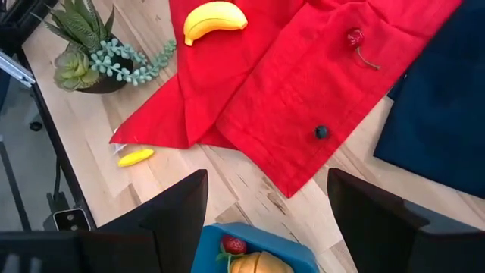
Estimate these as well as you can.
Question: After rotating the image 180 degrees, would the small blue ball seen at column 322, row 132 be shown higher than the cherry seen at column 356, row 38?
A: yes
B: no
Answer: A: yes

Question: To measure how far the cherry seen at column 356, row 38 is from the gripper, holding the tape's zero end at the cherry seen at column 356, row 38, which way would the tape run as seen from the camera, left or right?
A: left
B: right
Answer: A: left

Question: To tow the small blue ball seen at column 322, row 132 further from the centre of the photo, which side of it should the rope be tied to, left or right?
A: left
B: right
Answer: B: right

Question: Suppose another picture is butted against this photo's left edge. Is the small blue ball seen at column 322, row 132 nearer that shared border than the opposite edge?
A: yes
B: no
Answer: B: no

